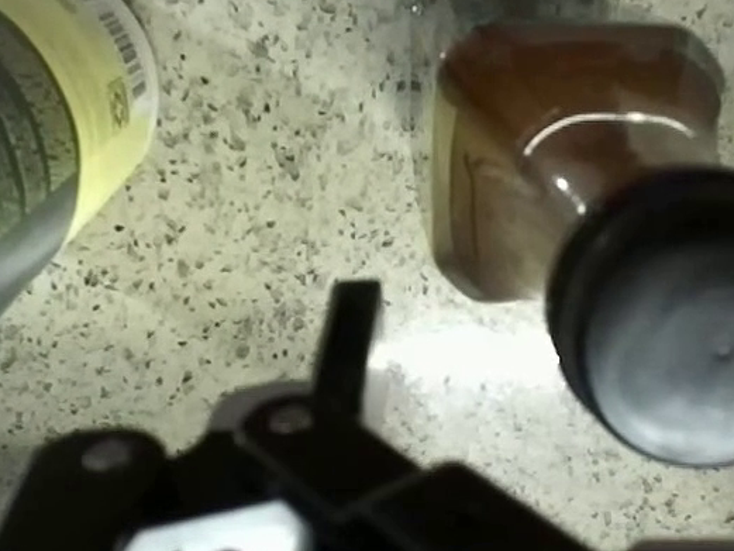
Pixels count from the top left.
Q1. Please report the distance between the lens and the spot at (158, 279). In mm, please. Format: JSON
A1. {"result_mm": 358}

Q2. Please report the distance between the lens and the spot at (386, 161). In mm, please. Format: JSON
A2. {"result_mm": 345}

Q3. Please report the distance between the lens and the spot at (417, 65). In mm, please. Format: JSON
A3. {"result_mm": 334}

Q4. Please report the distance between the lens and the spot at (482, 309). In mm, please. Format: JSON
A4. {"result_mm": 363}

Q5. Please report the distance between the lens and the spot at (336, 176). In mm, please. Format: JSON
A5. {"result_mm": 347}

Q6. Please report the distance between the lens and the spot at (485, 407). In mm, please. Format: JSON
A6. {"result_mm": 376}

